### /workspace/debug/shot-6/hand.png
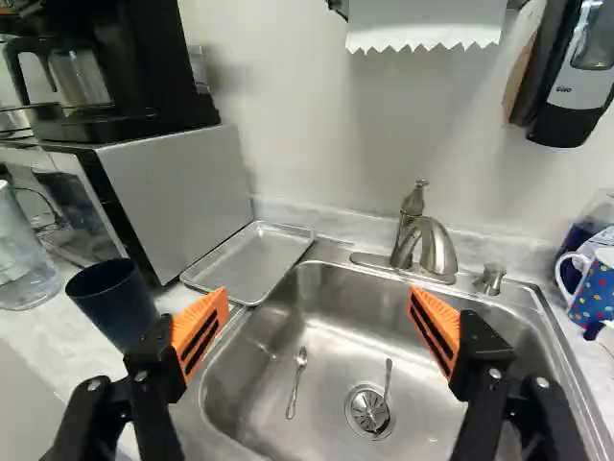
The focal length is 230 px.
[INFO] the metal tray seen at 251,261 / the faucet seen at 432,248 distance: 45.8 cm
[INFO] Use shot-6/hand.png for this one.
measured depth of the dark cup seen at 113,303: 32.1 cm
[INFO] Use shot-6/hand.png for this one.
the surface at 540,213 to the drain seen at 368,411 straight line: 59.9 cm
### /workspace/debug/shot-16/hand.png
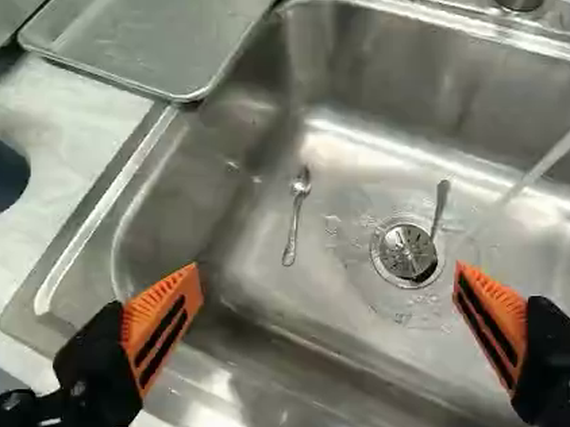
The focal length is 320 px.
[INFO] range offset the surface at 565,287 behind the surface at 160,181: 8.4 cm
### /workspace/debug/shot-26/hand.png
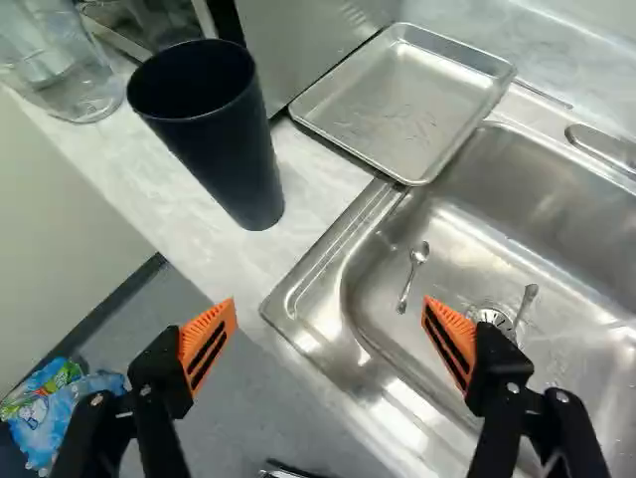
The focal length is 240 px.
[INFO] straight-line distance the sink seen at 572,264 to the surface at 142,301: 154.2 cm
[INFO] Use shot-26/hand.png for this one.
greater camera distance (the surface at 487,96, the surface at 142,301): The surface at 142,301
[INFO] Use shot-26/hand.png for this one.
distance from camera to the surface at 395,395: 23.5 cm
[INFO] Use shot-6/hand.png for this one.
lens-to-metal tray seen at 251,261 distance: 62.8 cm
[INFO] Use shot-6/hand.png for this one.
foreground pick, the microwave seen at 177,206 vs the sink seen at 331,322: The microwave
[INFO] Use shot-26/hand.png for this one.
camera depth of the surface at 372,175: 33.3 cm
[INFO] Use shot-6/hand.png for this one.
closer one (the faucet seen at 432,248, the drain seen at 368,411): The faucet
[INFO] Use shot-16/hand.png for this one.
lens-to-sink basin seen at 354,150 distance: 52.3 cm
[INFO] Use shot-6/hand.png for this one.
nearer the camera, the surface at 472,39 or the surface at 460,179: The surface at 472,39
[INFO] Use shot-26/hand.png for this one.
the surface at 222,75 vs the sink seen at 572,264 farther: The sink seen at 572,264
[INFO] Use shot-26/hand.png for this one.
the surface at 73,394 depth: 81.9 cm
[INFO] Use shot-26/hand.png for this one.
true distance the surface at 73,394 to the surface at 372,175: 127.6 cm
